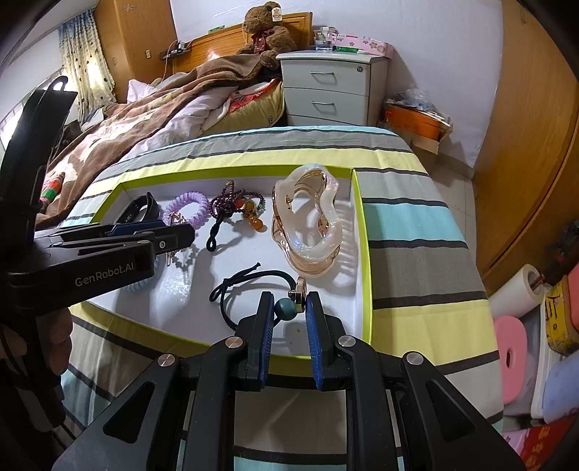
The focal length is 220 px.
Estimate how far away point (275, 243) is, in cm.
17.4
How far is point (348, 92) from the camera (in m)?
0.700
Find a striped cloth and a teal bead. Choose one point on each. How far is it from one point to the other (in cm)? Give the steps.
Striped cloth: pixel (429, 298), depth ~ 13.3 cm
Teal bead: pixel (284, 308), depth ~ 11.4 cm
Offset in the image plane ~ 10.3 cm
Depth offset = 13.3 - 11.4 = 1.9 cm
Total distance = sqrt(offset in the image plane**2 + depth offset**2) = sqrt(10.3**2 + 1.9**2) = 10.5 cm
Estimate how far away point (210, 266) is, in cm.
16.6
